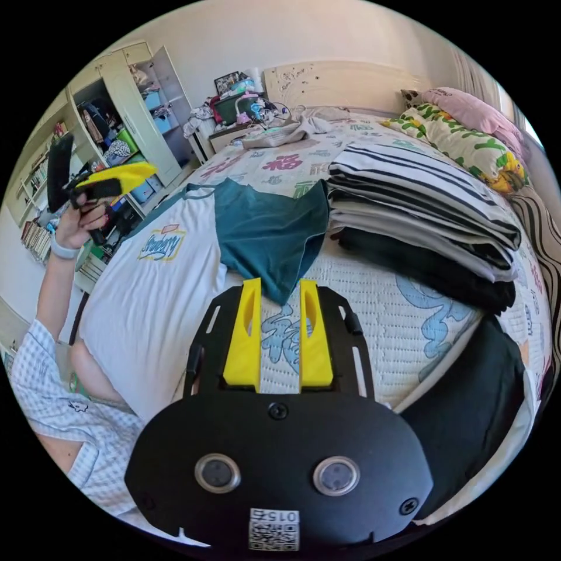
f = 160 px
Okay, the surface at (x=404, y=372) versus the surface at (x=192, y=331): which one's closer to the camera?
The surface at (x=404, y=372).
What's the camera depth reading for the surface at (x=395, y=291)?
15.9 cm.
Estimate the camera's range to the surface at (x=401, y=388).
11.6 cm.
